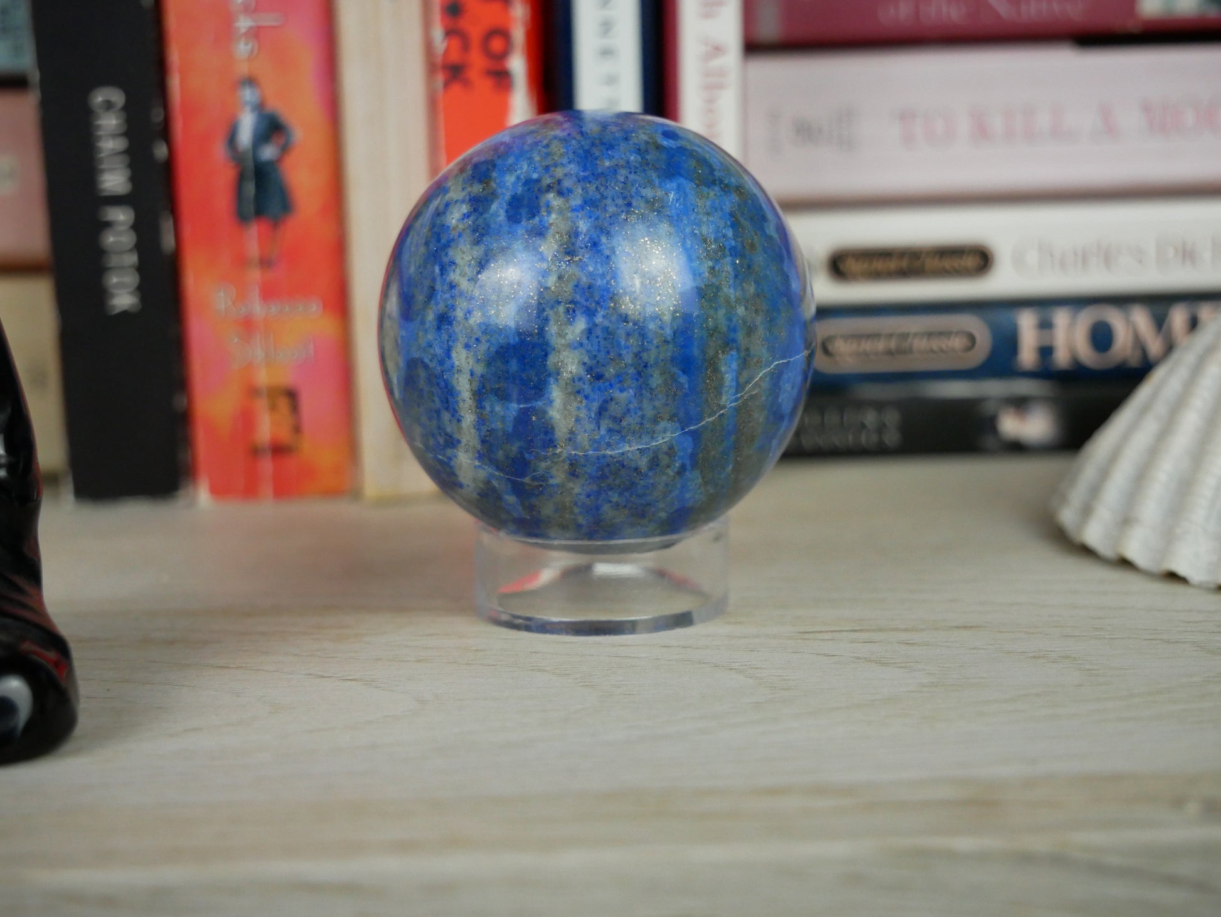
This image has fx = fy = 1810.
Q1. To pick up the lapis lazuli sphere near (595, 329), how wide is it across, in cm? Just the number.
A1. 6.7

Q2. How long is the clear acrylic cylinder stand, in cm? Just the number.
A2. 4.3

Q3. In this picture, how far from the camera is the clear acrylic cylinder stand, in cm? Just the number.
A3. 30.6

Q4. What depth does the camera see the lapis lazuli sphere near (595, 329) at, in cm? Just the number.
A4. 27.2

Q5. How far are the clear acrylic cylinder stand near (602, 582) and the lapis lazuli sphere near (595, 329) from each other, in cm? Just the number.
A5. 5.3

